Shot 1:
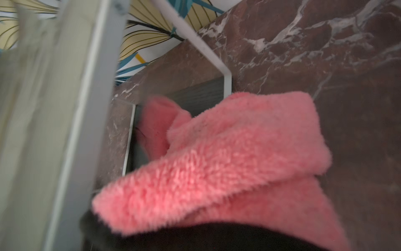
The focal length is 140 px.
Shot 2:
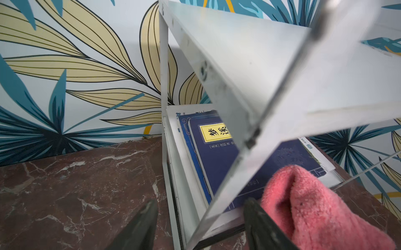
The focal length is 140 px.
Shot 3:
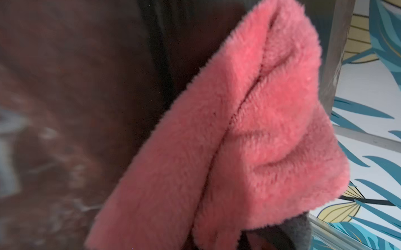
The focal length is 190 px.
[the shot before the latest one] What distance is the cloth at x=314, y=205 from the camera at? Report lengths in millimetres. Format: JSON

{"value_mm": 120}

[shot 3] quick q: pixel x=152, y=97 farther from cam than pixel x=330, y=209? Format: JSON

{"value": false}

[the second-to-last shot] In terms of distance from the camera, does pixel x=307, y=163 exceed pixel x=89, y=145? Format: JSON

{"value": false}

